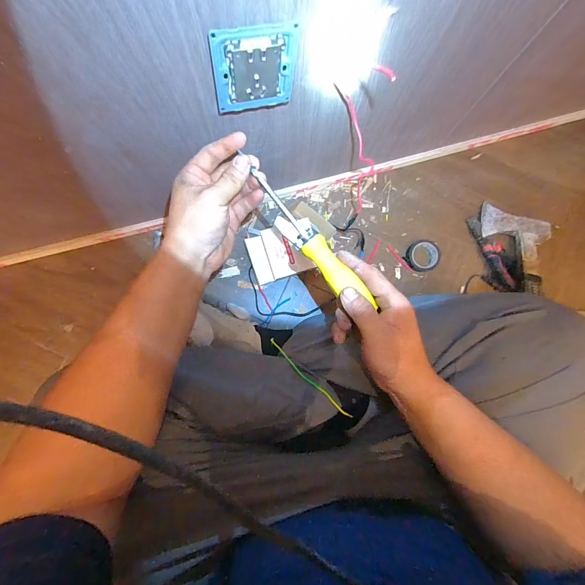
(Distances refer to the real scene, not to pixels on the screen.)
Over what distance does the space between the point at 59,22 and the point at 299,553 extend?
512 mm

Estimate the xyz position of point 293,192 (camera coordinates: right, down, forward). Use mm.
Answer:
(2, -204, 619)

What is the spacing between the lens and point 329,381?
1.574 feet

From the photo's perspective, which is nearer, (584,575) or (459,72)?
(584,575)

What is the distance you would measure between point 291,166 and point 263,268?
0.617 ft

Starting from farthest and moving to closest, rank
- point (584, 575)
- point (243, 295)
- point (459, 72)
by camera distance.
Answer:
point (243, 295) > point (459, 72) > point (584, 575)

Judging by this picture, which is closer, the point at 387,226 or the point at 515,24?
the point at 515,24

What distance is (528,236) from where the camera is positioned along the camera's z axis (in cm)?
61.0

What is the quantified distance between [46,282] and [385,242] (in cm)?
67.2

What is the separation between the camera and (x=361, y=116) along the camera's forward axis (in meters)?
0.44

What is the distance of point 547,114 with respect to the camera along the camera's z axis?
0.77 m

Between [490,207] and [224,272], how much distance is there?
57.0 cm

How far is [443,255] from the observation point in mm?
646

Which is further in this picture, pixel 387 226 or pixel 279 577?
pixel 387 226

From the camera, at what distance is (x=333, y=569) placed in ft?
0.98

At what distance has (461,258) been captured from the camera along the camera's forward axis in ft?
2.09

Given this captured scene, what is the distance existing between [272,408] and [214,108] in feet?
1.29

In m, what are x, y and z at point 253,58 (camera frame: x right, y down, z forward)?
(-0.036, -0.219, 0.283)

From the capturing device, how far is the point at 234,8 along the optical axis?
0.25m

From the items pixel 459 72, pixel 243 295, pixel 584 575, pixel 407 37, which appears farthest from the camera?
pixel 243 295

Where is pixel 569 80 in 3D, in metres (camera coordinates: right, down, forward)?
(0.631, -0.484, 0.690)

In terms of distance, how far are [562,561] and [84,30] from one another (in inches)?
23.36

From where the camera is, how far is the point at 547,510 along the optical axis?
0.913ft
